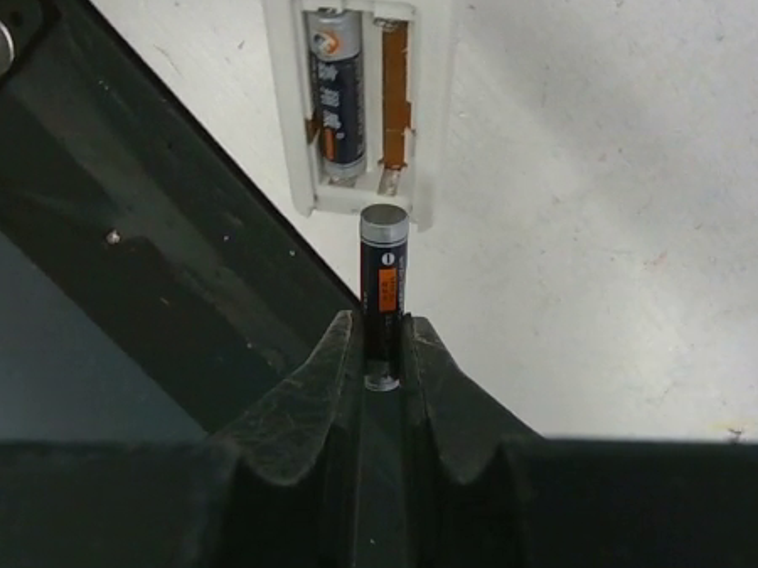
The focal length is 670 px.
depth reading for the slim dark battery at pixel (384, 225): 14 cm
the slim dark battery at pixel (384, 225) real-world length: 4 cm
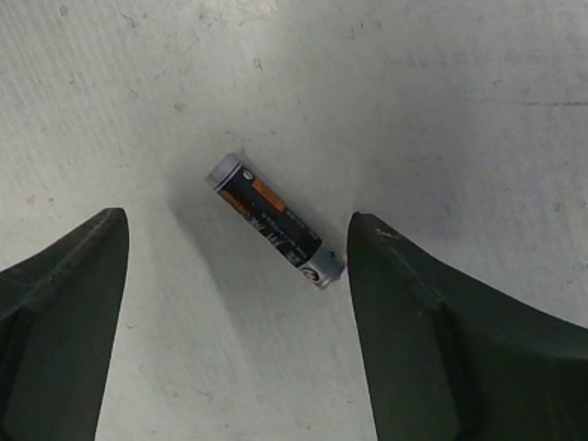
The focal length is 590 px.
depth reading for the slim dark battery: 15 cm
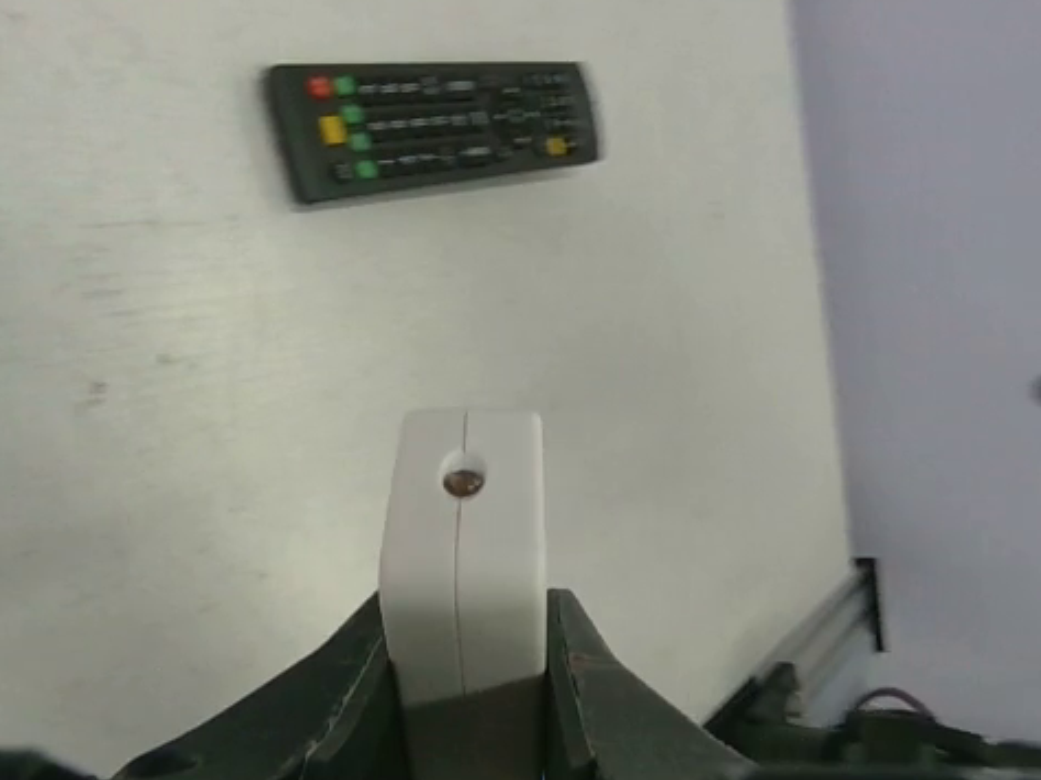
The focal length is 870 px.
depth reading for the black remote: 32 cm
